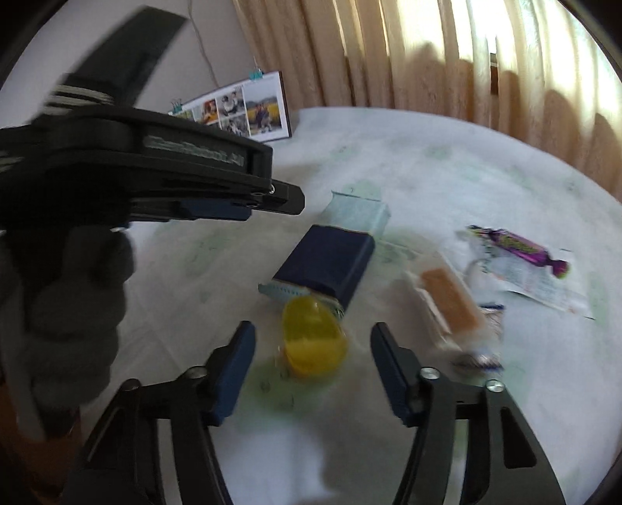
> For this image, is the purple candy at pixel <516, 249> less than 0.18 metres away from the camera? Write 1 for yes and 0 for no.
1
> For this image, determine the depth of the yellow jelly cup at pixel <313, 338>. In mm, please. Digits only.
111
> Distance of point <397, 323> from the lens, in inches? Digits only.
5.3
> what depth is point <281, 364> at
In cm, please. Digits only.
13.0
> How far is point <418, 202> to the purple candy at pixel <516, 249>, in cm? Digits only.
11.0
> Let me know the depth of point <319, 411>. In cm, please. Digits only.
10.8
